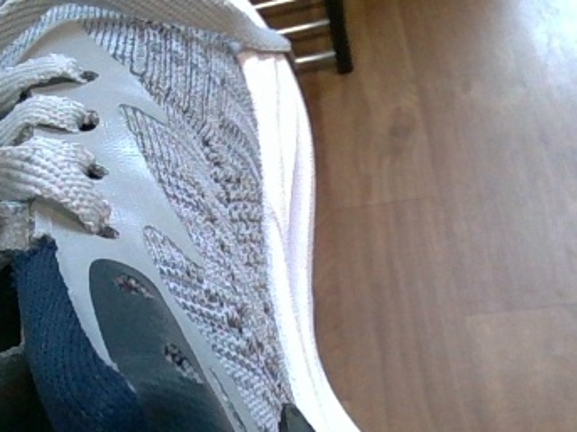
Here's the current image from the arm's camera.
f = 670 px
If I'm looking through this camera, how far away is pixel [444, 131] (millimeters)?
729 millimeters
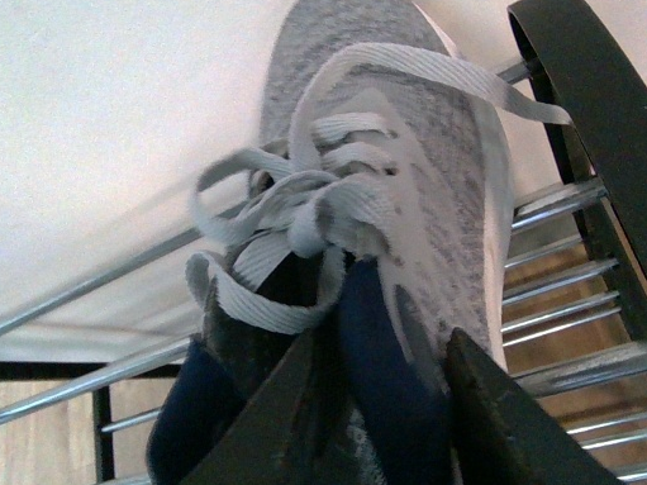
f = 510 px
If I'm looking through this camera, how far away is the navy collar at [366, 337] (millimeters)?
81 millimeters
